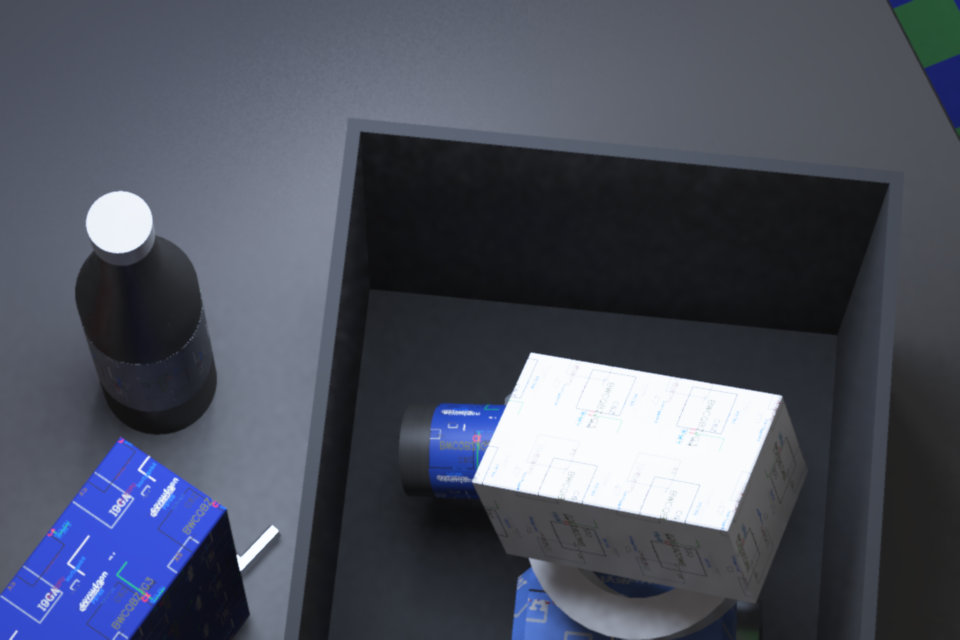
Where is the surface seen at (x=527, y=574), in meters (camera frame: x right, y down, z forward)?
(0.023, 0.125, 1.635)

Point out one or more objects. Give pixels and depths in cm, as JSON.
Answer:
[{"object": "bottle", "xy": [144, 320], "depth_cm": 158.3}]

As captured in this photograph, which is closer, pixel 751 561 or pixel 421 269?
pixel 751 561

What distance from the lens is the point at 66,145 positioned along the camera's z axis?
1782 millimetres

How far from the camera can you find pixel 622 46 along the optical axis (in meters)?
1.805

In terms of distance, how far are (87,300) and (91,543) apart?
0.140 metres

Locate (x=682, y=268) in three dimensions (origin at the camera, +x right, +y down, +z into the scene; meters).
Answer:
(0.102, -0.026, 1.677)

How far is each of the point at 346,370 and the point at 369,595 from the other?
0.456ft

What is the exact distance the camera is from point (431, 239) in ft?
5.492

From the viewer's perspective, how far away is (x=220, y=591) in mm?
1602

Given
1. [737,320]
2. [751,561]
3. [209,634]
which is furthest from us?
[737,320]

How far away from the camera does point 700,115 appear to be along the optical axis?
70.54 inches

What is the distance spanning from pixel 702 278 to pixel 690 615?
0.668ft

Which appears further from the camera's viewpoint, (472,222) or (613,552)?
(472,222)

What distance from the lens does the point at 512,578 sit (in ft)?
5.585

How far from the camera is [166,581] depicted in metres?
1.500

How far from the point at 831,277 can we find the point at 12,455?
43.3 cm

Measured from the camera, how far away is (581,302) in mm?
1740
